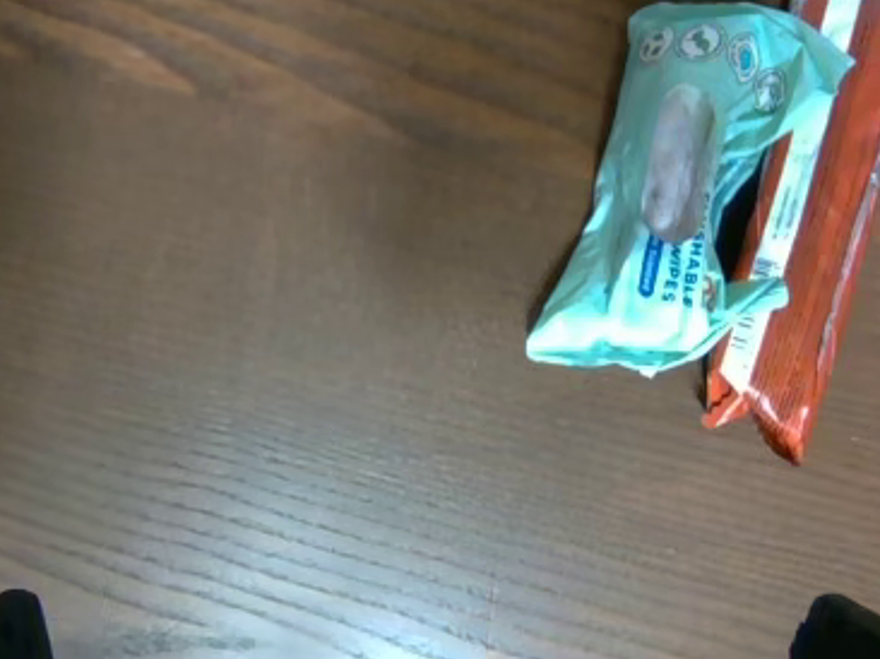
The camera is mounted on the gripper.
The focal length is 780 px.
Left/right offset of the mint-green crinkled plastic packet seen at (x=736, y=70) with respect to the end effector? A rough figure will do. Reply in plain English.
The TCP must translate sideways to align with the mint-green crinkled plastic packet seen at (x=736, y=70), by 9 cm right.

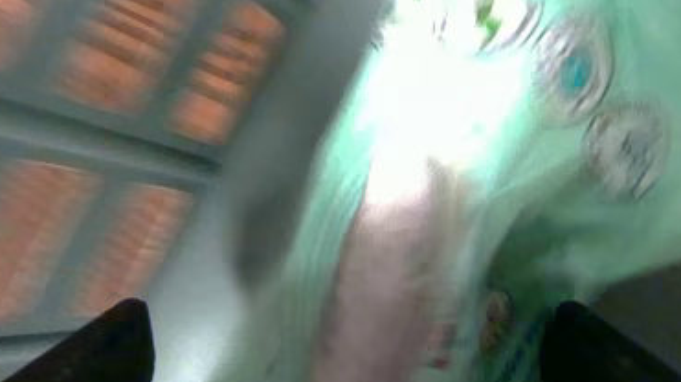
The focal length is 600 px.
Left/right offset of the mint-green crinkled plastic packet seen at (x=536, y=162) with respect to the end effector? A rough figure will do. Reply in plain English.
The TCP must translate sideways to align with the mint-green crinkled plastic packet seen at (x=536, y=162), by 3 cm right.

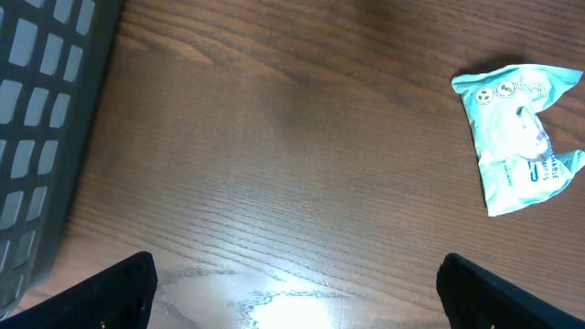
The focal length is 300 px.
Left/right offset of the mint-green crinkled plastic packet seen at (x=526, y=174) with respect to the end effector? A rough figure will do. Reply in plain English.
The TCP must translate sideways to align with the mint-green crinkled plastic packet seen at (x=526, y=174), by 21 cm right.

